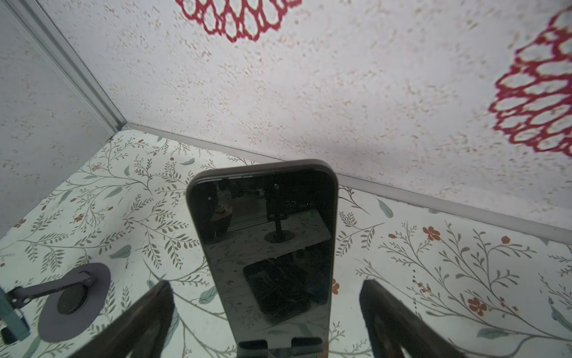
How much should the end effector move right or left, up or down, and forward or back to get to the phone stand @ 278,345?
Right: 0.8cm / down: 9.3cm / forward: 2.4cm
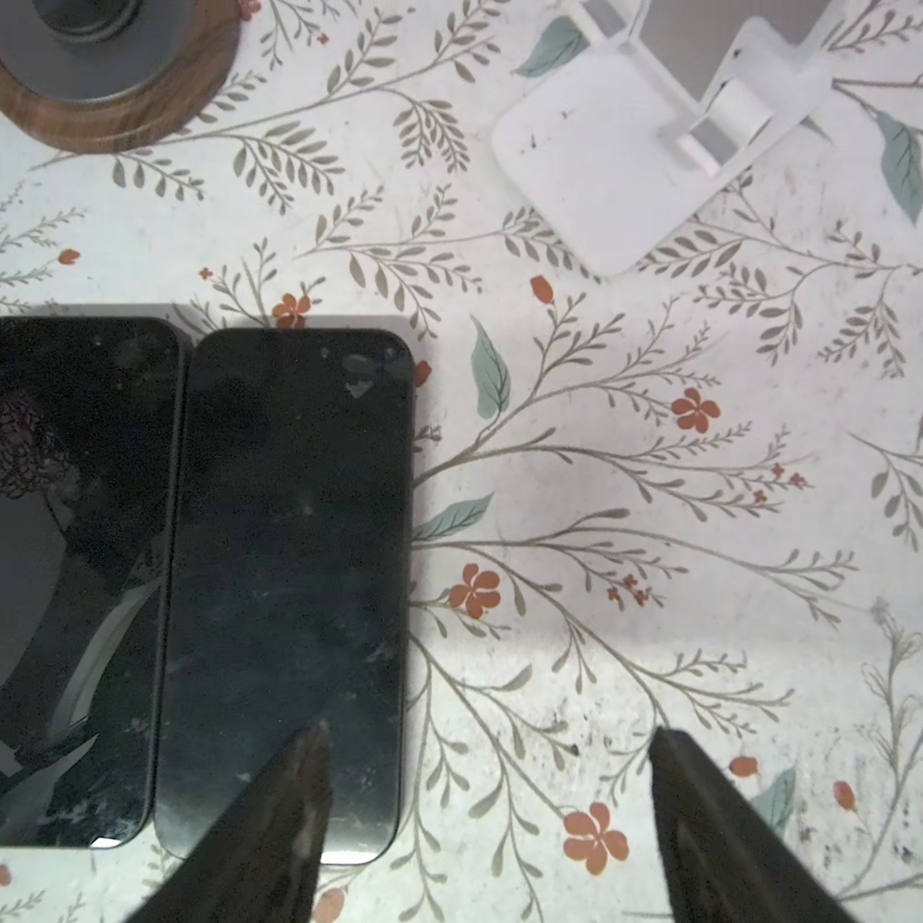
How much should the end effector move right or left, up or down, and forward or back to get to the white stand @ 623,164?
Right: 4.7cm / up: 9.0cm / forward: 13.9cm
